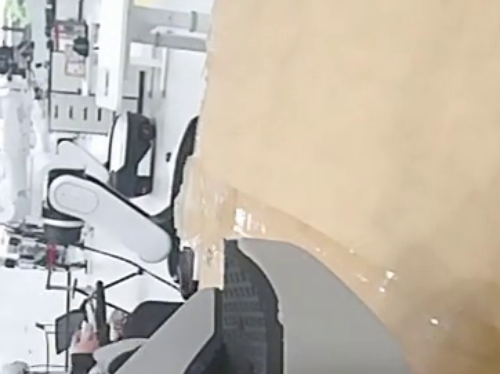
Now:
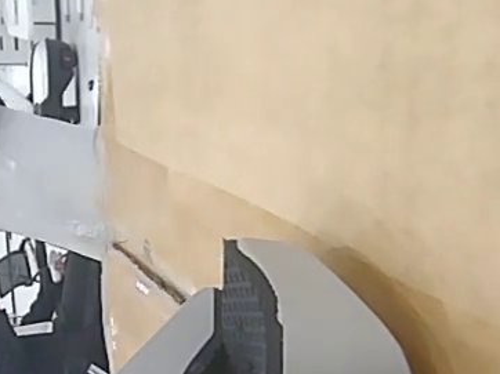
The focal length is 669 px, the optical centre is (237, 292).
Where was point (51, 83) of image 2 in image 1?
[128, 153]
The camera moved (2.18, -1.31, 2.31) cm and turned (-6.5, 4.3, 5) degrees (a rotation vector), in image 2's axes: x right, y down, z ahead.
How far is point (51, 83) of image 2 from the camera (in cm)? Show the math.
In image 1: (128, 153)
Lens distortion: small
Without the rotation = (128, 153) rotated by (6.5, -4.3, -5) degrees = (56, 82)
Shift in x = 56 - 51 = 5 px, too small to triangulate
Depth by eye ~ 381.0 cm
